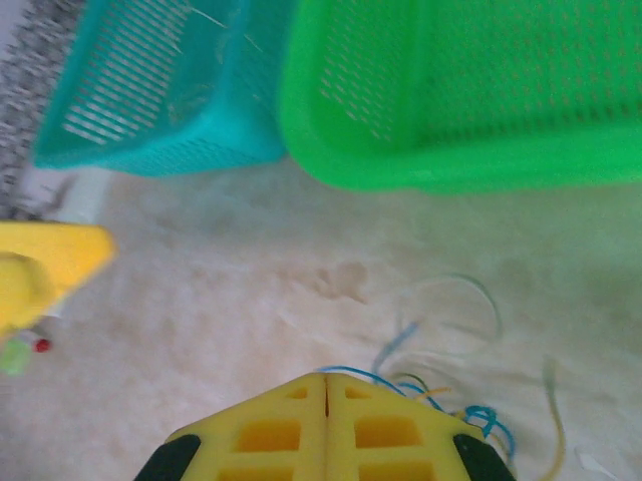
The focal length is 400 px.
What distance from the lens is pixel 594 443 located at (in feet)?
0.573

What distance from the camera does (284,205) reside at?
1.046 feet

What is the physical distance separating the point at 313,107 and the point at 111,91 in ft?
1.029

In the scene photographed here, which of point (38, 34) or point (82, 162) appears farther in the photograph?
point (38, 34)

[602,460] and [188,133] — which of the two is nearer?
[602,460]

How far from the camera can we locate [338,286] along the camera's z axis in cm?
27.0

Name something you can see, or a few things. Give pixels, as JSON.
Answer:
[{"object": "cables", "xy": [441, 392]}]

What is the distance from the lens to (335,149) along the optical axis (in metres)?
0.184

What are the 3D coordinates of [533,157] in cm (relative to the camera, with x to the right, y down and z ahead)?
(7.1, -2.9, 13.2)

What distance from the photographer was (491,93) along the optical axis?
247 millimetres

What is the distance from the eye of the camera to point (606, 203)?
20.0cm

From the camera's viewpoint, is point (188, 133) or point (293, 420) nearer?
point (293, 420)

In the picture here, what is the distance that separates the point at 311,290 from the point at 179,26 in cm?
38.7

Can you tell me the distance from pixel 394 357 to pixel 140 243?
0.991ft

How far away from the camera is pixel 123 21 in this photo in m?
0.424

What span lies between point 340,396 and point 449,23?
0.290 m

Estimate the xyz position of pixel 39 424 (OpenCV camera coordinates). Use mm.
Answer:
(-298, 190, 412)

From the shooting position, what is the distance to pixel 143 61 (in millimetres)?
439
